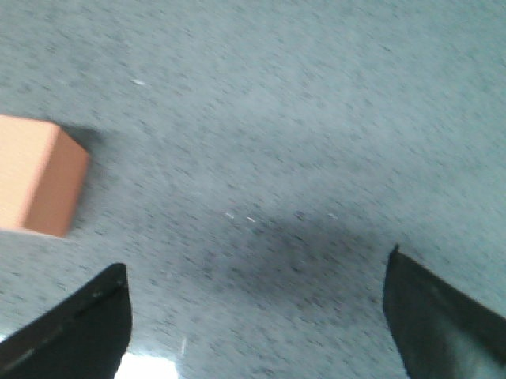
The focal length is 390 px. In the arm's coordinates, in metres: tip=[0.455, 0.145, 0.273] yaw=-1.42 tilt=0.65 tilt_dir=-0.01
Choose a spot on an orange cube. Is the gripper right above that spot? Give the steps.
Orange cube: at (36, 185)
Spot straight below the gripper: (232, 290)
Gap right in the picture ≈ -0.106 m
Gap up in the picture ≈ 0.056 m
Picture right, in the arm's axes = (cos(yaw), sin(yaw)) = (cos(-1.42), sin(-1.42)) = (0.150, -0.989)
Picture up, in the arm's axes = (-sin(yaw), cos(yaw)) = (0.989, 0.150)
Move = gap right × picture right + gap up × picture up = -0.106 × (0.150, -0.989) + 0.056 × (0.989, 0.150) = (0.039, 0.113) m
New position = tip + move = (0.455, 0.145) + (0.039, 0.113) = (0.494, 0.258) m
Length of the move = √(0.039² + 0.113²) = 0.120 m
Lined up (within 0.02 m)? 0.120 ≥ 0.02, so no
